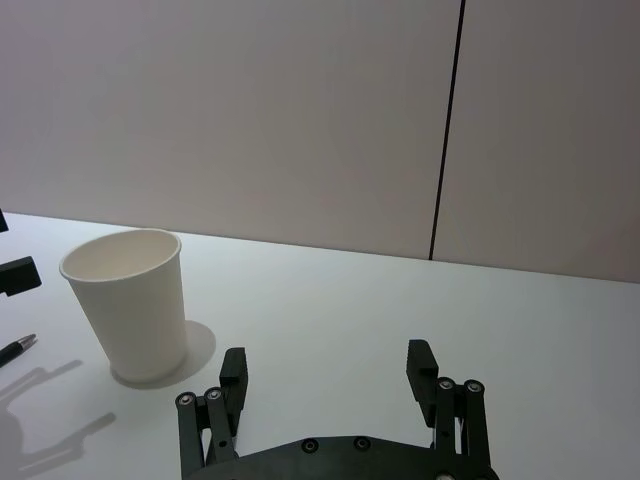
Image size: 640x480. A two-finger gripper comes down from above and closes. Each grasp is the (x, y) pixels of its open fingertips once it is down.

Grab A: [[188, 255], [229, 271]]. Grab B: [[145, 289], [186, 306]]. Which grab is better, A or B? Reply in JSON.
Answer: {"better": "B", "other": "slips"}

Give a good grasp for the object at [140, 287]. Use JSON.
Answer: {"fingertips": [[83, 317], [188, 266]]}

